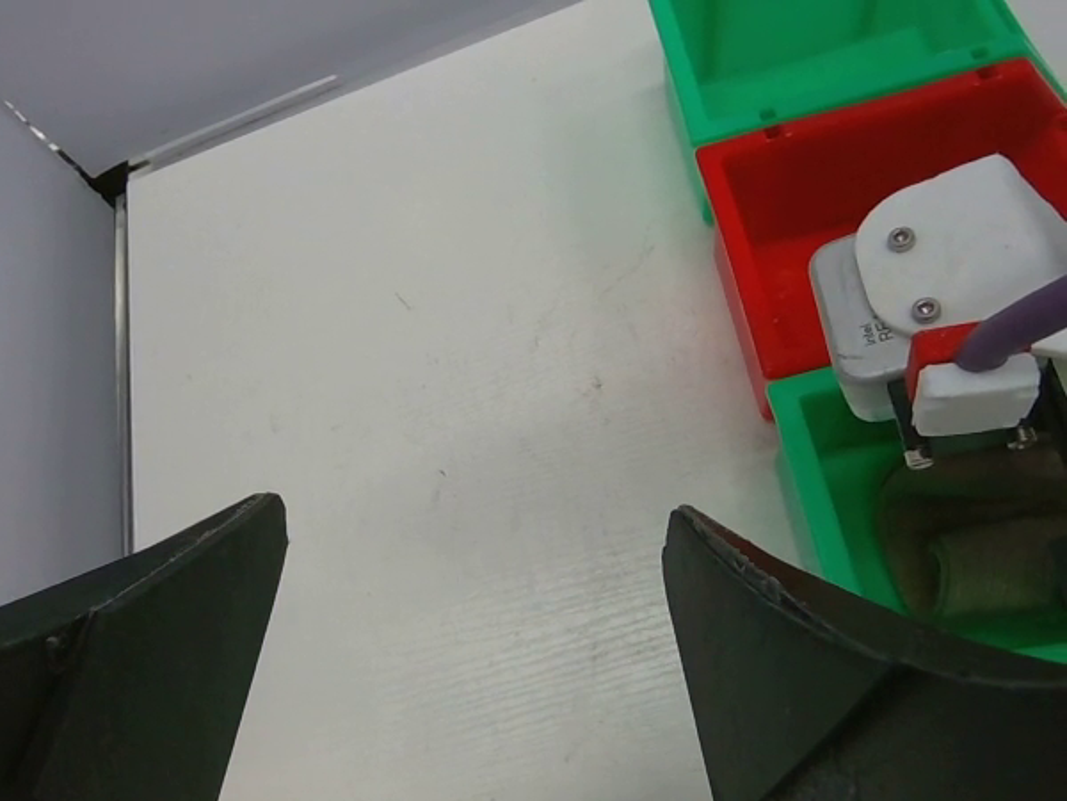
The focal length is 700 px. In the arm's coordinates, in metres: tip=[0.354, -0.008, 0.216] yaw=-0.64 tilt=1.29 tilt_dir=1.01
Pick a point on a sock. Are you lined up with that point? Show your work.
Sock: pixel (978, 552)
Where the gripper would land if lowered vertically: (593, 634)
Gap right in the picture ~ 0.157 m
Gap up in the picture ~ 0.023 m
Picture right, in the arm's axes = (cos(yaw), sin(yaw)) = (cos(-0.64), sin(-0.64)) = (0.802, -0.597)
Picture up, in the arm's axes = (-sin(yaw), cos(yaw)) = (0.597, 0.802)
Move = gap right * picture right + gap up * picture up = 0.157 * (0.802, -0.597) + 0.023 * (0.597, 0.802) = (0.140, -0.075) m
Target = tip + move = (0.354, -0.008) + (0.140, -0.075) = (0.494, -0.083) m
Length of the move = sqrt(0.140**2 + (-0.075)**2) = 0.159 m
Lined up (within 0.02 m)? 0.159 >= 0.02, so no
